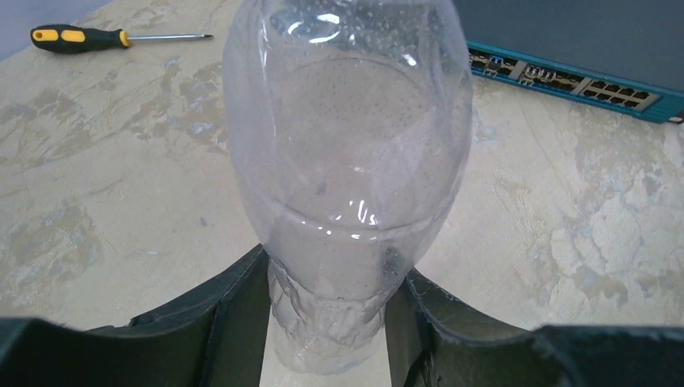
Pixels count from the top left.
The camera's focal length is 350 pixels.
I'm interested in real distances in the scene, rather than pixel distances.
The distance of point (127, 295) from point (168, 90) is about 22.5 cm.
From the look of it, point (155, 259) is 32.4 cm from the camera.
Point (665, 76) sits 34.5 cm from the camera.
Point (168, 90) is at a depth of 39.4 cm.
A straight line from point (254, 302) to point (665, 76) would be 44.8 cm long.
